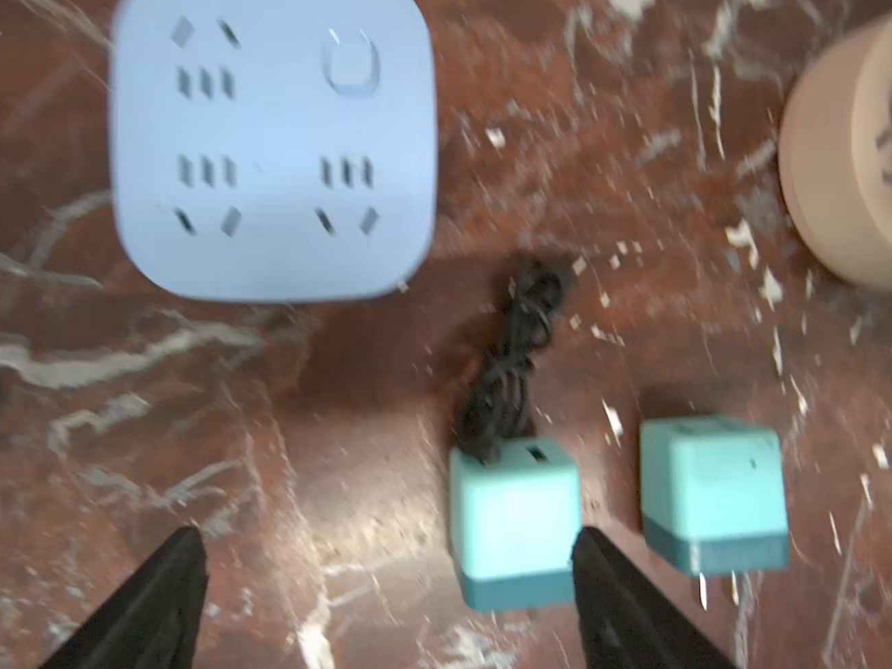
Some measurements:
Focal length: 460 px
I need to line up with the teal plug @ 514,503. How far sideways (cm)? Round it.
right 4 centimeters
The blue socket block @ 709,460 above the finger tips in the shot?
yes
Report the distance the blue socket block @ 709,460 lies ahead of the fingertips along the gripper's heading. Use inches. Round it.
around 2 inches
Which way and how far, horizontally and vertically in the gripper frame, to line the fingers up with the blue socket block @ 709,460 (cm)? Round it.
right 11 centimeters / down 3 centimeters
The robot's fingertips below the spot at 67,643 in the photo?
no
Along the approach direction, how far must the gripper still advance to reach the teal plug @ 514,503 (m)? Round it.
around 0.04 meters
